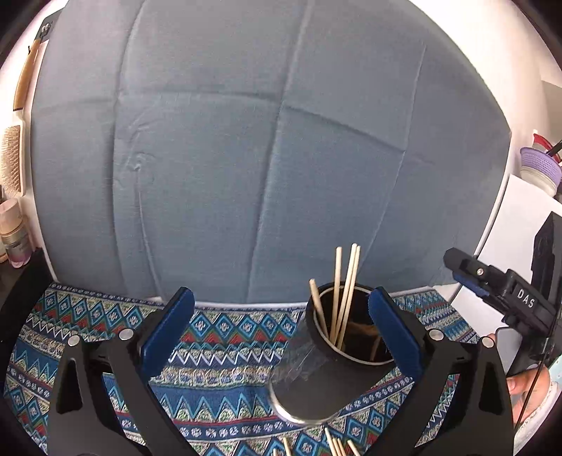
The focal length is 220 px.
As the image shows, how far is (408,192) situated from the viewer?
301mm

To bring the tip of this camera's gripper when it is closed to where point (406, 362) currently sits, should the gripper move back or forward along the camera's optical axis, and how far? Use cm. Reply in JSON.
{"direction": "back", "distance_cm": 7.0}

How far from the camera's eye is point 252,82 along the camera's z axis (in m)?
0.193

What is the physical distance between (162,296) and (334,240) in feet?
0.931

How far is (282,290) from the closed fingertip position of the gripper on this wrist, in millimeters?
219

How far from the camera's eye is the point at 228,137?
0.217m

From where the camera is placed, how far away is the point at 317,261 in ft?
1.067

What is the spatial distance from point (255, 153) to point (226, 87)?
84mm

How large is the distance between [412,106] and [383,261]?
0.888 feet

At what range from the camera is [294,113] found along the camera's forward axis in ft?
0.716

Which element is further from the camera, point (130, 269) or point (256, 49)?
point (130, 269)

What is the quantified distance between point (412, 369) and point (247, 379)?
26.5 cm

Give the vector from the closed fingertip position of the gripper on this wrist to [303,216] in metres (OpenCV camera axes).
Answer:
(0.031, -0.052, 0.151)

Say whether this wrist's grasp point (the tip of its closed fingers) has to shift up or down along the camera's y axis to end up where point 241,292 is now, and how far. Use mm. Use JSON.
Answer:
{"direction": "down", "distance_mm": 63}

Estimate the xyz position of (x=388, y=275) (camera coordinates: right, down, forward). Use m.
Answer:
(0.215, 0.092, 0.387)

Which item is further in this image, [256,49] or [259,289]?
[259,289]

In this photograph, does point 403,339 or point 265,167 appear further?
point 265,167

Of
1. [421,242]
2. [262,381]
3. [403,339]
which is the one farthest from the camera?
[421,242]

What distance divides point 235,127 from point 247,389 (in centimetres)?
32.9

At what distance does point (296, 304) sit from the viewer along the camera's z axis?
36.5 cm

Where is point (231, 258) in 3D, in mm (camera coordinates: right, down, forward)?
(-66, 39, 291)

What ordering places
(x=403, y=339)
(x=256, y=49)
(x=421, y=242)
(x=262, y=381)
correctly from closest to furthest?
(x=403, y=339) < (x=256, y=49) < (x=262, y=381) < (x=421, y=242)

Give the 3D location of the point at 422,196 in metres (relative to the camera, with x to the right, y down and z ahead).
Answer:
(0.245, -0.056, 0.313)

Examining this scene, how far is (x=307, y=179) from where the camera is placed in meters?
0.259

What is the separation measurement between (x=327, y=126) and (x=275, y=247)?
17.2cm

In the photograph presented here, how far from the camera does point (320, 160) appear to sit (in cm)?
25.1

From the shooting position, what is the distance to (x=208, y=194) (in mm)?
242
